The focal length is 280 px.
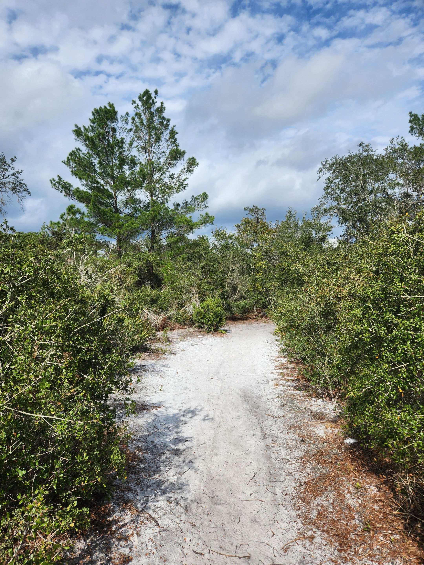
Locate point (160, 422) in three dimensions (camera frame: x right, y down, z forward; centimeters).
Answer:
(-91, 245, 495)

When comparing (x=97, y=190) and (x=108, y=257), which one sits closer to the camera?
(x=108, y=257)

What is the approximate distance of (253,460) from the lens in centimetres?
400

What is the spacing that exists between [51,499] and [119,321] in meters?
1.69

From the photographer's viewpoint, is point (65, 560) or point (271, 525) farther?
point (271, 525)

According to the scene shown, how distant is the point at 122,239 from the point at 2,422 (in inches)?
656

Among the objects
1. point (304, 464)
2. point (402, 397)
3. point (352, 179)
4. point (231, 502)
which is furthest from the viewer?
point (352, 179)

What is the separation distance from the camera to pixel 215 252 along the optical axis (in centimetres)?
1911

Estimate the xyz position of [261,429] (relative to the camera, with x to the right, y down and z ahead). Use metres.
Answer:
(0.85, 2.51, 4.81)

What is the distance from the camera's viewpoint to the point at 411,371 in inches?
98.0

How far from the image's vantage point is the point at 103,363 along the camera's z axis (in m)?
2.85

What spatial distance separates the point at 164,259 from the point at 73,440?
16200mm

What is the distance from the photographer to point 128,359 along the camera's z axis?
3635mm

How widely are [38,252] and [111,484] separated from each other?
288 cm

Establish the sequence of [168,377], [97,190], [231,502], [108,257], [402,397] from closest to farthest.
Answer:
[402,397]
[231,502]
[168,377]
[108,257]
[97,190]

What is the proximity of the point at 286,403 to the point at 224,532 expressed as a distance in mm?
3220

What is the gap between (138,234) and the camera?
59.3 ft

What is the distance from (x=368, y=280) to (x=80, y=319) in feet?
10.9

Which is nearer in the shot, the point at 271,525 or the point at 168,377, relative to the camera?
the point at 271,525

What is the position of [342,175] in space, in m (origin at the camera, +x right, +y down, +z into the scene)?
(12.11, -9.91, 26.19)

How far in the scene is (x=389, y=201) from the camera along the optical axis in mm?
23047

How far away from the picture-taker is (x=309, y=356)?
6141 millimetres

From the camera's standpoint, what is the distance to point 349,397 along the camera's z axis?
411cm
